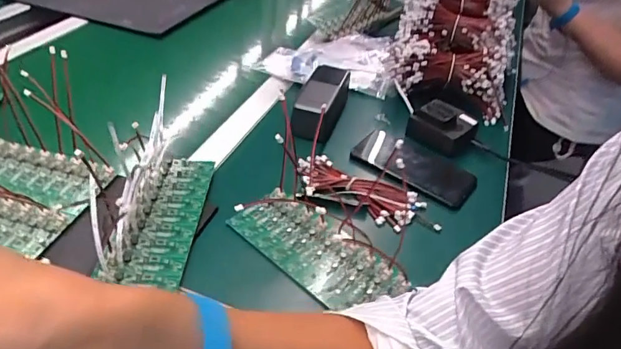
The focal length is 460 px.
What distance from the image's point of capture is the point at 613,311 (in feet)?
0.88

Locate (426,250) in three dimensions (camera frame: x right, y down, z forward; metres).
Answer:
(0.126, 0.082, 0.503)

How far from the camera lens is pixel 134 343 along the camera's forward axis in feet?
0.63

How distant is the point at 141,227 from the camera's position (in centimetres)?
47.6

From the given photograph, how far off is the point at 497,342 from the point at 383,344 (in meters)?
0.07

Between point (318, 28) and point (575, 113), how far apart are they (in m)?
0.62

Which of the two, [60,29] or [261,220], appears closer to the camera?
[261,220]

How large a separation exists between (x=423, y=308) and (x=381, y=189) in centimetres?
24.2

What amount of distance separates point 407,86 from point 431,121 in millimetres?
107

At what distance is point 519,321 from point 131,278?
33.0 centimetres

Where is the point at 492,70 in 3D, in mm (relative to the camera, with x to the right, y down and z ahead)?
(268, -153, 681)

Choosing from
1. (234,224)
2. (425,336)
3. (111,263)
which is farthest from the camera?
(234,224)

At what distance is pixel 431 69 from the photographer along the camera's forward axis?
0.69m

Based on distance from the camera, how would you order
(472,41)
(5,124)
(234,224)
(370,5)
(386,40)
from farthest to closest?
1. (370,5)
2. (386,40)
3. (472,41)
4. (5,124)
5. (234,224)

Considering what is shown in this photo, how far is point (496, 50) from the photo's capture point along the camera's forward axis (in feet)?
2.30

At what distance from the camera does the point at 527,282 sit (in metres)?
0.28

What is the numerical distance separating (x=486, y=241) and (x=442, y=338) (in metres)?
0.07

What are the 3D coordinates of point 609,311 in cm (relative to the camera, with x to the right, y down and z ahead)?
(17.2, 7.9, 26.7)

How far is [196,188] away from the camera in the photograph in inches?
20.93

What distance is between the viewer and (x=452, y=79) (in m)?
0.70

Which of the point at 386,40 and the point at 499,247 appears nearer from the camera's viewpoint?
the point at 499,247

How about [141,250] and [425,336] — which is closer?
[425,336]

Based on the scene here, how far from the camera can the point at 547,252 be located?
277mm
